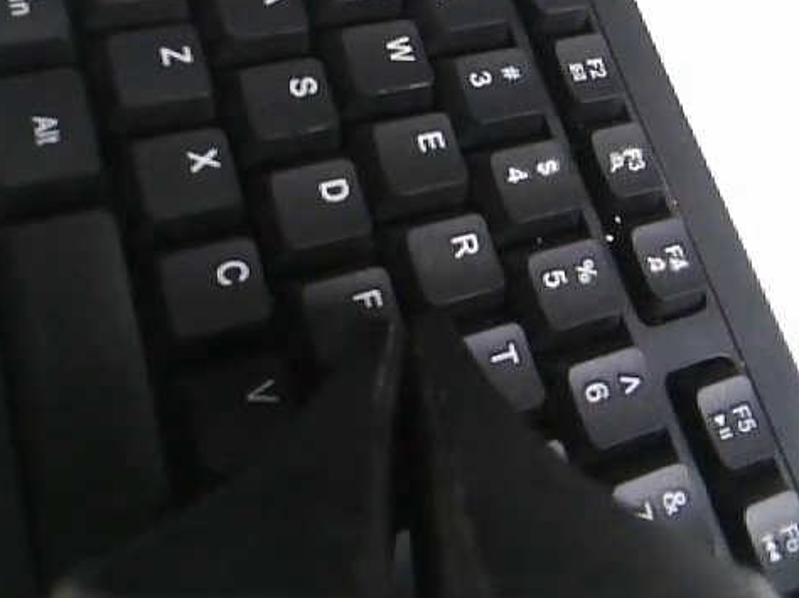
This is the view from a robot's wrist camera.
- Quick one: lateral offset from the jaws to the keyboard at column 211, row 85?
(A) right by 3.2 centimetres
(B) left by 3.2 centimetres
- (B) left by 3.2 centimetres
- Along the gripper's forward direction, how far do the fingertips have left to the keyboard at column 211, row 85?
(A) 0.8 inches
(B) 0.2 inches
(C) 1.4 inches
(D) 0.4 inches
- (C) 1.4 inches
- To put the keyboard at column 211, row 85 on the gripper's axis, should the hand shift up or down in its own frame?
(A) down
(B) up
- (B) up
